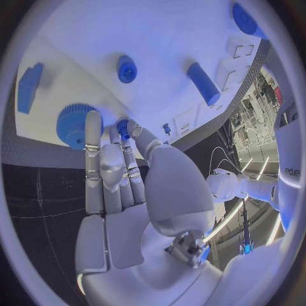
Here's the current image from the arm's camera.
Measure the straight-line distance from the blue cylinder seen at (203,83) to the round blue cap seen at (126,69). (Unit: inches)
2.8 inches.
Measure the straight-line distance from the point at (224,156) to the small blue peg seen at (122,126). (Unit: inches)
36.4 inches.
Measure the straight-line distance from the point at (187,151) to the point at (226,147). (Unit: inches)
14.2 inches.
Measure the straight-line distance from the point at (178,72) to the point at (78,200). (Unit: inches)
29.3 inches.
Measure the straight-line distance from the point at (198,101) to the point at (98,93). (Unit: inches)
6.9 inches.
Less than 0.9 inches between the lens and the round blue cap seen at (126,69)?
No.
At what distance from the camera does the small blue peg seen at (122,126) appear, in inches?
4.7 inches.
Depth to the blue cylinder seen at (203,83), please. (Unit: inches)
2.5 inches.
